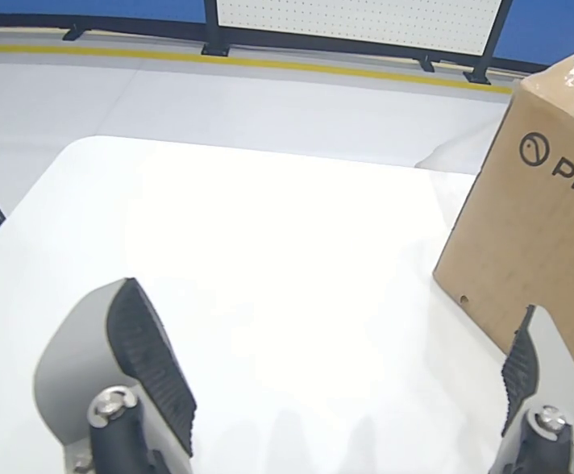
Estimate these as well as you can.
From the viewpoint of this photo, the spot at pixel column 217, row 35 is 86.8 inches away.
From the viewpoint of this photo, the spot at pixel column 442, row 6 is 81.3 inches away.
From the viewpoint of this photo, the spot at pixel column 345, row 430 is 8.9 inches away.
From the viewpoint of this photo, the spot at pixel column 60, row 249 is 13.1 inches away.
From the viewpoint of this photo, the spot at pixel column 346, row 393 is 9.6 inches away.
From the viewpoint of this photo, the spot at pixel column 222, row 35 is 87.3 inches away.
